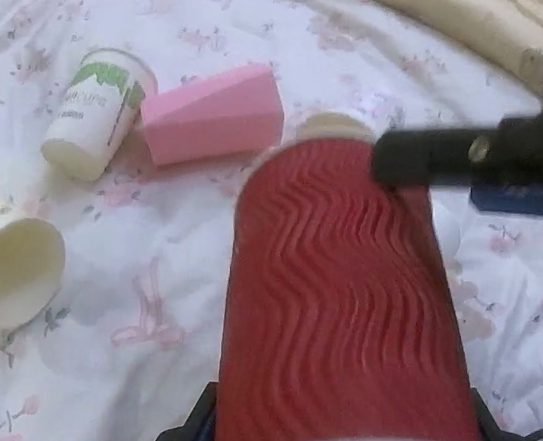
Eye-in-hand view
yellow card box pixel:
Not in frame
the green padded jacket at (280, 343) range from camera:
Green padded jacket not visible
direct distance the red ribbed paper cup at (339, 322)–the surface at (88, 217):
23.4 cm
